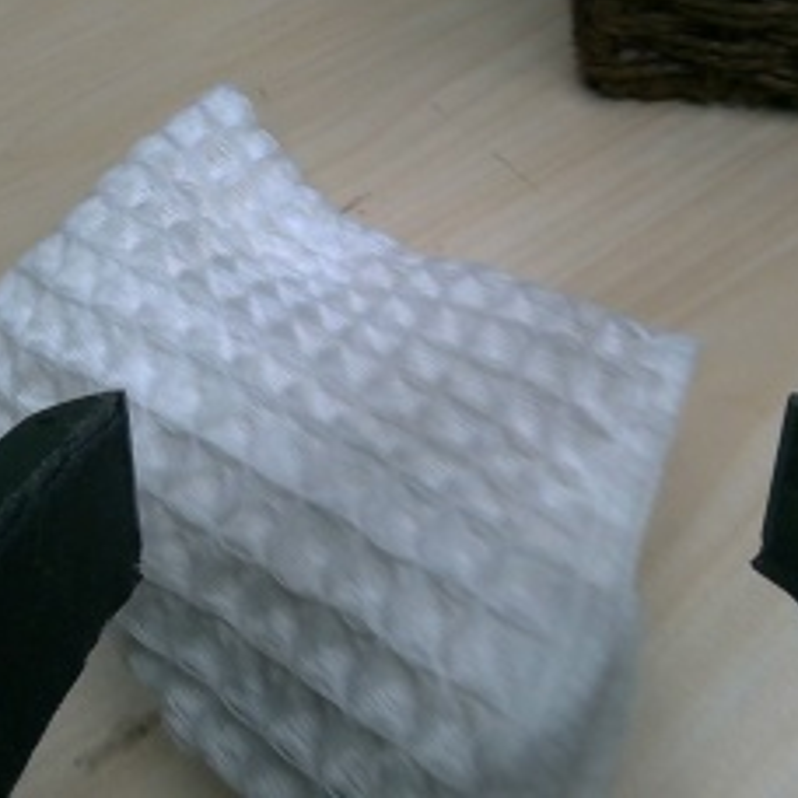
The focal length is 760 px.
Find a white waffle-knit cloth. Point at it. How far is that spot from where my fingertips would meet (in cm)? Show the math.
Where the fingertips would meet: at (450, 428), depth ≈ 11.4 cm
White waffle-knit cloth: at (404, 414), depth ≈ 13.9 cm
Ahead = object depth − fingertip depth = 13.9 − 11.4 = 2.5 cm
Right of the fingertips ≈ -0.6 cm
Down from the fingertips ≈ -0.1 cm
Distance = √(ahead² + right² + down²) = √(2.5² + (-0.6)² + (-0.1)²) = 2.6 cm
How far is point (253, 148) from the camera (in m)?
0.18
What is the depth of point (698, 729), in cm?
14.2
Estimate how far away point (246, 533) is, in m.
0.12
